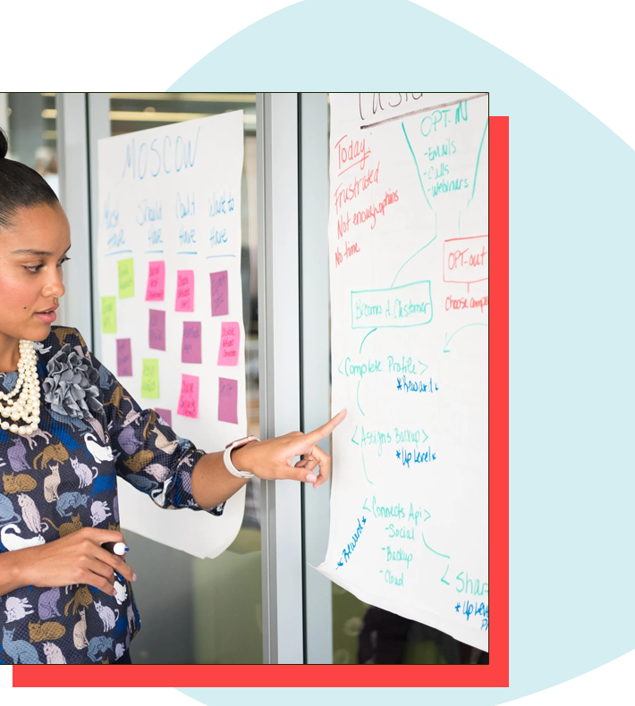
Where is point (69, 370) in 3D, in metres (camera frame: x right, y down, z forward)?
(-0.45, 0.03, 1.35)

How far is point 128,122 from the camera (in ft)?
5.74

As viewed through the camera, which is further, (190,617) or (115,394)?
(190,617)

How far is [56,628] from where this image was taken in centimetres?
132

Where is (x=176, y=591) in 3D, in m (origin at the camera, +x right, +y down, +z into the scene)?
(-0.34, 0.57, 1.78)

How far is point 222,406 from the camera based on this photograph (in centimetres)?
162

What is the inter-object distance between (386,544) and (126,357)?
81 centimetres

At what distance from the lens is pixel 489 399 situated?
131 centimetres

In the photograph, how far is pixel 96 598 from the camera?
1355mm

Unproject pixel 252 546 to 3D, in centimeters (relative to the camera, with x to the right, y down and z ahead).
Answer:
(-14, 42, 161)

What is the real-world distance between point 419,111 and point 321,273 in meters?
0.35

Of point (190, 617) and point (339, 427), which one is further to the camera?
point (190, 617)

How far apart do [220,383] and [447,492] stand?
0.55 metres

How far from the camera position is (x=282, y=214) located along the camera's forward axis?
4.90 ft

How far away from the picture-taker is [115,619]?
1382 mm

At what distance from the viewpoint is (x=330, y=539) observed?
152 cm

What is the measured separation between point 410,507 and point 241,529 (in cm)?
42

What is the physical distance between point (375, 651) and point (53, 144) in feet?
4.79

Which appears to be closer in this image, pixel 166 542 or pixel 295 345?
pixel 295 345

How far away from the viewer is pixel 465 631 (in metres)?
1.37

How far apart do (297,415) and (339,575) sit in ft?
1.11
